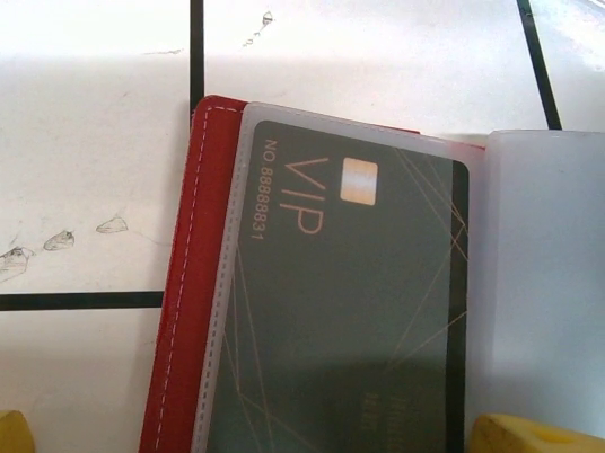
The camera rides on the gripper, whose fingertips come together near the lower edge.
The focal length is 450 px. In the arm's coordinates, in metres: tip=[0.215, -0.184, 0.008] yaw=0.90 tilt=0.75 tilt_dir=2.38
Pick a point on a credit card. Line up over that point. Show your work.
Credit card: pixel (330, 434)
Going straight down, the gripper lands at: (248, 435)
Error right in the image ≈ 0.016 m
Error up in the image ≈ 0.001 m
Image right, in the arm's axes = (cos(yaw), sin(yaw)) = (cos(0.90), sin(0.90)) = (0.622, 0.783)
Image up, in the arm's axes = (-sin(yaw), cos(yaw)) = (-0.783, 0.622)
Move = error right × image right + error up × image up = 0.016 × (0.622, 0.783) + 0.001 × (-0.783, 0.622) = (0.009, 0.013) m
Goal = tip + move = (0.215, -0.184) + (0.009, 0.013) = (0.224, -0.171) m
Length of the move = √(0.009² + 0.013²) = 0.016 m
Already lined up (within 0.02 m)? 0.016 < 0.02, so yes
